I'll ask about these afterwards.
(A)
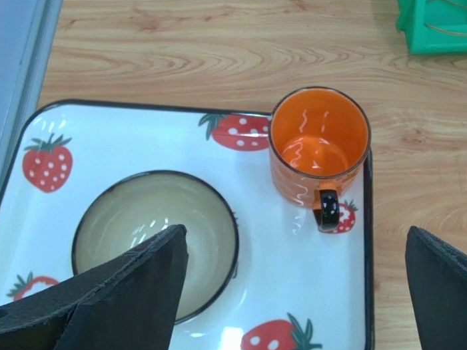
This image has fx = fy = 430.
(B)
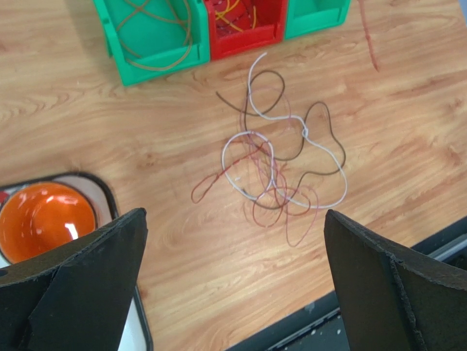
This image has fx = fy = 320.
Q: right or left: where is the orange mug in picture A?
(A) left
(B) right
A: (B) right
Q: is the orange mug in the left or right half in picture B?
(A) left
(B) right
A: (A) left
